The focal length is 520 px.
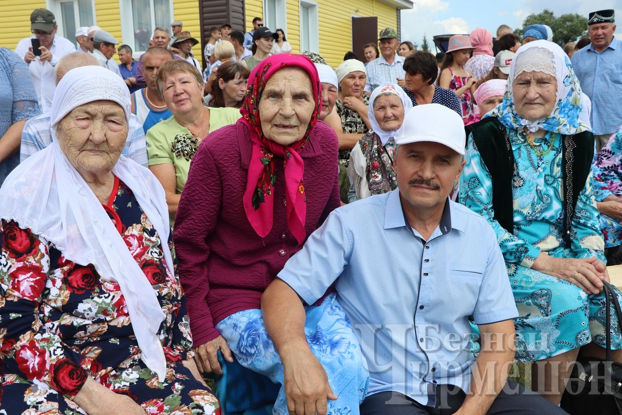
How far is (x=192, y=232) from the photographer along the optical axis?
2252 mm

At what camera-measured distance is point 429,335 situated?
2.04m

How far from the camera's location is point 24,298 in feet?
5.49

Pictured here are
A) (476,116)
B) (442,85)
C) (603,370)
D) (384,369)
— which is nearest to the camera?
(384,369)

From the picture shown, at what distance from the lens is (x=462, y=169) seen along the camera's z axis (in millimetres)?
2824

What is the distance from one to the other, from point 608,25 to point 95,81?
6824mm

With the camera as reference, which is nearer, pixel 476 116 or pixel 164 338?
pixel 164 338

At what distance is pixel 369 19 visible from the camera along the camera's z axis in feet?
59.0

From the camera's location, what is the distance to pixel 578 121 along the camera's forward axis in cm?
285

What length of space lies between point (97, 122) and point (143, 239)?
0.47 m

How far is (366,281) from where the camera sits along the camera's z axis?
2.06m

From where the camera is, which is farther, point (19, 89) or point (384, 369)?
point (19, 89)

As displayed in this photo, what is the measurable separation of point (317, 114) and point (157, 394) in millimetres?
1325

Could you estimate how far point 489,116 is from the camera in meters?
2.93

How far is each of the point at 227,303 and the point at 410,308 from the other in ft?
2.56

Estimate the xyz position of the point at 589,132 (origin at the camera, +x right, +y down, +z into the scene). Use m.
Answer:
(1.50, -0.40, 2.80)

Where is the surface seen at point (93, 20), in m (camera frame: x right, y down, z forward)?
(-5.48, -4.71, 13.12)

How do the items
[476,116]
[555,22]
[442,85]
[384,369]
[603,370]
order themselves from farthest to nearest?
[555,22], [442,85], [476,116], [603,370], [384,369]

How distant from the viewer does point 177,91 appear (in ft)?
11.7

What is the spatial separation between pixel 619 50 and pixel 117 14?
11.0 metres

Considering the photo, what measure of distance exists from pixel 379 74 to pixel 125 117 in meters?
8.83

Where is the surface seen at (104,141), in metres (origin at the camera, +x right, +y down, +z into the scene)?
(-0.76, -0.25, 1.93)

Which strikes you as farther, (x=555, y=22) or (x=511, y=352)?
(x=555, y=22)
